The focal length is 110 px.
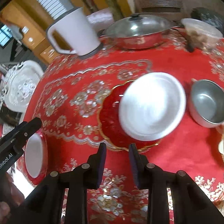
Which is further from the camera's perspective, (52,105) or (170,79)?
(52,105)

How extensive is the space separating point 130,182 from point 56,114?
329 mm

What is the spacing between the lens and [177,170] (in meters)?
0.154

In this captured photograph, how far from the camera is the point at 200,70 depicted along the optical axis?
0.691 feet

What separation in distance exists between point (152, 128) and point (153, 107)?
49mm

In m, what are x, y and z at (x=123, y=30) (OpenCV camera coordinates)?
(0.046, -0.357, 0.363)

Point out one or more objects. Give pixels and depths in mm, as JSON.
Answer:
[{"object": "red gold-rimmed plate", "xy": [112, 119], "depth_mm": 233}]

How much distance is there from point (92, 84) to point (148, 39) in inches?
9.25

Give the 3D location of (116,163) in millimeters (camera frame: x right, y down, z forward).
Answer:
(8, 111, 210)

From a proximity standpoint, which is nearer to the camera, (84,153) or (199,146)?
(199,146)

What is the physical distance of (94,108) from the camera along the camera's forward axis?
0.293 meters

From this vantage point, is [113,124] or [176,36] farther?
[176,36]

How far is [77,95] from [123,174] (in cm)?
28.2

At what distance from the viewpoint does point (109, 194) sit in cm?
18.2

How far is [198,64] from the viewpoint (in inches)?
8.59

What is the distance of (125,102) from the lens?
22.3cm

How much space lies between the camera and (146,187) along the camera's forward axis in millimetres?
60

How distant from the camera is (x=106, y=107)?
0.247m
